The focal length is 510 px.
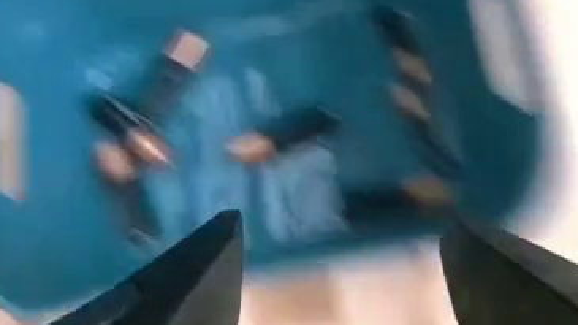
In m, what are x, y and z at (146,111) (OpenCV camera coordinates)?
(-0.072, -0.026, 0.263)

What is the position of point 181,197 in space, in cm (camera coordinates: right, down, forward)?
(-5.3, 1.7, 25.6)

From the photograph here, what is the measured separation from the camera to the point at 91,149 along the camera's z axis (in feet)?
0.854

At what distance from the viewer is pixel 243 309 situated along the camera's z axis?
24.6 cm

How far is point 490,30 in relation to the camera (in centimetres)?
20.0

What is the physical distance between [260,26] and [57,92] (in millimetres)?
103

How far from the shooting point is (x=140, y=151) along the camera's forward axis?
25.7cm

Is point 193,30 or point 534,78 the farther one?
point 193,30

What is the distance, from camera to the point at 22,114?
21.9 centimetres

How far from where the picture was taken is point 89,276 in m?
0.216

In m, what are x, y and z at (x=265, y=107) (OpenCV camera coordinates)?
(-0.012, -0.028, 0.259)

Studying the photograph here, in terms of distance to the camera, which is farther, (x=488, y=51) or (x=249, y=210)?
(x=249, y=210)

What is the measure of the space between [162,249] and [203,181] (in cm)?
3.8

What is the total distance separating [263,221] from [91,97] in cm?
10.9

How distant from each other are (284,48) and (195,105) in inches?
2.12

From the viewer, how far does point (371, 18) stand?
0.845 ft

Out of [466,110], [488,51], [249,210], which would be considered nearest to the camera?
[488,51]

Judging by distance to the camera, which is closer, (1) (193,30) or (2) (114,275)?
(2) (114,275)

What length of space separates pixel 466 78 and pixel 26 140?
0.191m

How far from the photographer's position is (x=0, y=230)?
0.194 meters

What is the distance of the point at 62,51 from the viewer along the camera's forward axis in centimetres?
24.3

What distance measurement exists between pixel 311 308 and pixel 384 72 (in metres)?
0.119

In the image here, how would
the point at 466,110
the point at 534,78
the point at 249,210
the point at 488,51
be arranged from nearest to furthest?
the point at 534,78 < the point at 488,51 < the point at 466,110 < the point at 249,210
